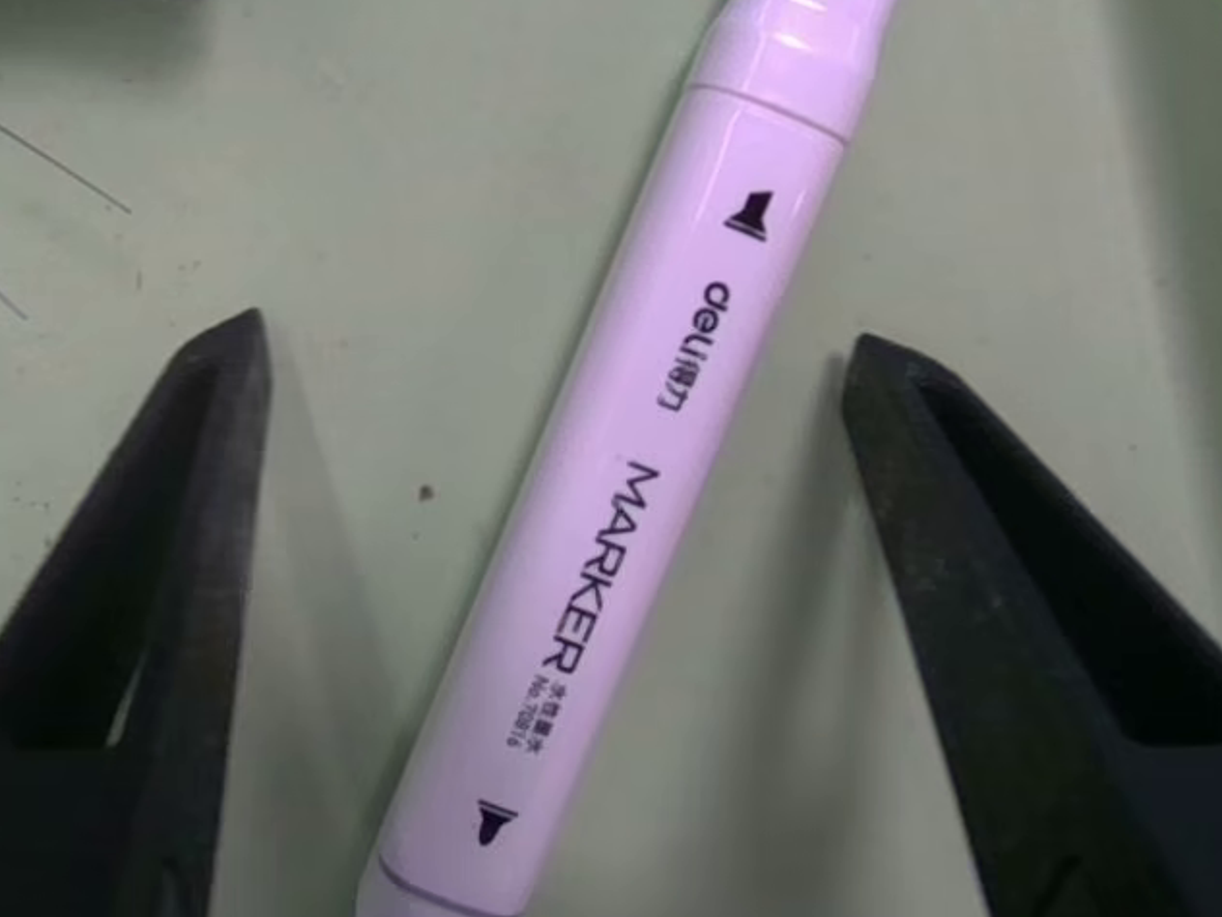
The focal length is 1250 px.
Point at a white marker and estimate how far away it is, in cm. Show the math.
Location: (785, 62)
Edge pixels: (575, 367), (723, 427)
Apparent span = √((723 - 575)² + (427 - 367)²) = 160 px
Actual span ≈ 1.5 cm
Depth = focal length · actual span / apparent span = 1250 · 1.5 / 160 = 11.7 cm
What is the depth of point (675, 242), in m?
0.111
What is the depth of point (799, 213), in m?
0.110
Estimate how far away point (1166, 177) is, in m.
0.125
